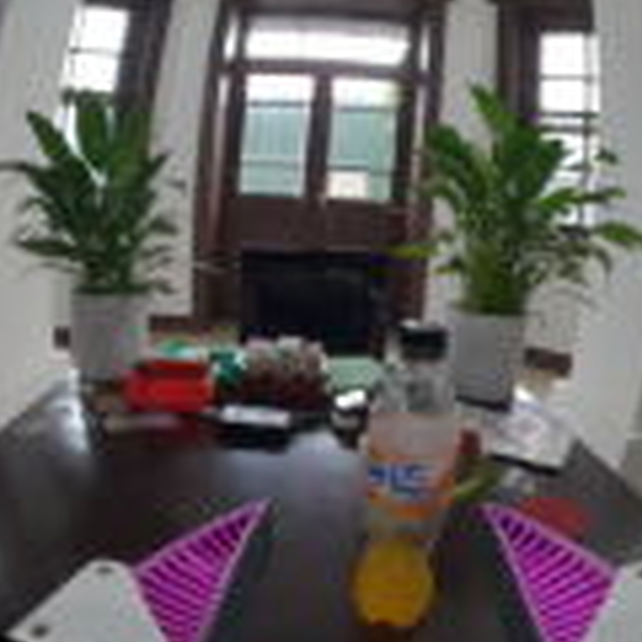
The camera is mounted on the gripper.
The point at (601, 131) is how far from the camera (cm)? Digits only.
130.9
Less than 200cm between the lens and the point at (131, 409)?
Yes.
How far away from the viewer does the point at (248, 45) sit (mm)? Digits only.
3666
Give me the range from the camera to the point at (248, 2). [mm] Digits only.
3433
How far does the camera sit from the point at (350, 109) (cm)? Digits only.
379.1
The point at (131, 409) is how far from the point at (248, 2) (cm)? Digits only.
405.8
